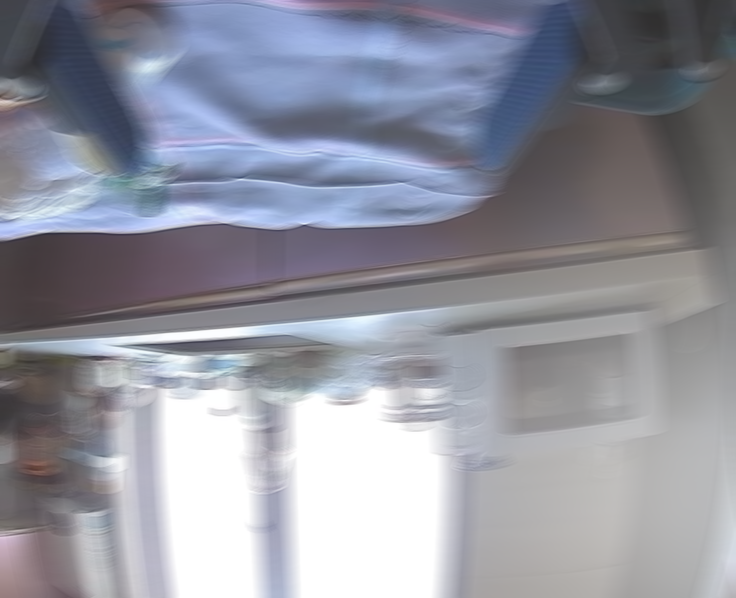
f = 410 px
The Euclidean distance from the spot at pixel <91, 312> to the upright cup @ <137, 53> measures 98cm.
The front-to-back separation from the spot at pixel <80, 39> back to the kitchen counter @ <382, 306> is 59cm.
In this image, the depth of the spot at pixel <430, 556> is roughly 120cm.
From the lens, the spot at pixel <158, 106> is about 25cm away.
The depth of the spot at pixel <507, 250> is 60cm.
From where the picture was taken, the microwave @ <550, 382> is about 73cm away.
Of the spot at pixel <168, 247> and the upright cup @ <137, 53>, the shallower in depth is the upright cup @ <137, 53>.
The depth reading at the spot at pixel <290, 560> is 134cm.
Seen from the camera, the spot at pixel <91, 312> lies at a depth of 91cm.
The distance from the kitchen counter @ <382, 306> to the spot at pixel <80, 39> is 60cm.
